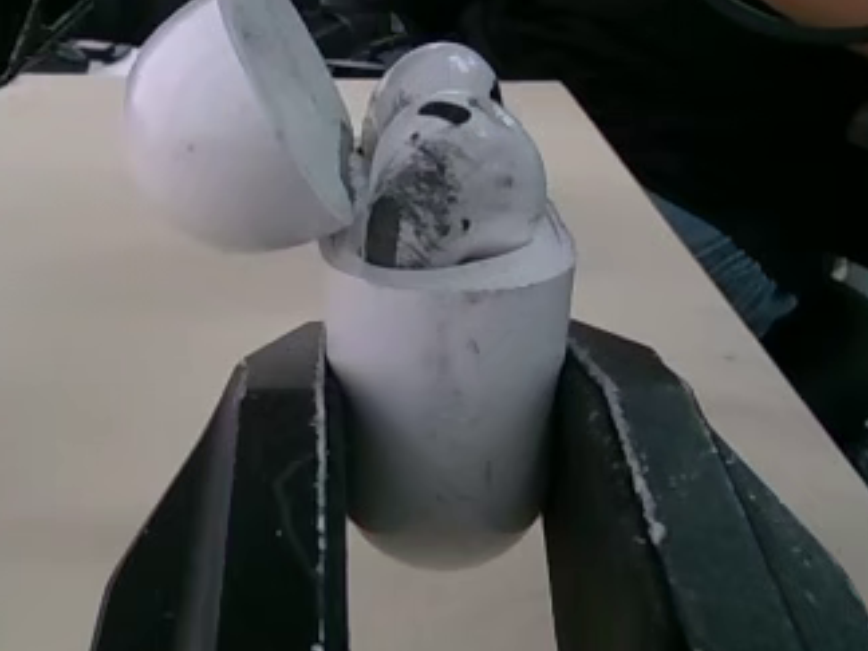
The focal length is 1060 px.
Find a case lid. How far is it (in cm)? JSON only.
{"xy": [242, 108], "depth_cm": 7.2}
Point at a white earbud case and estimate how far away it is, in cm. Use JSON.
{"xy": [443, 397], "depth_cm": 7.8}
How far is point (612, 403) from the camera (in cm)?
7.7
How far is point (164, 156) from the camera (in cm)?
7.4
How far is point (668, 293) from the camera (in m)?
0.346
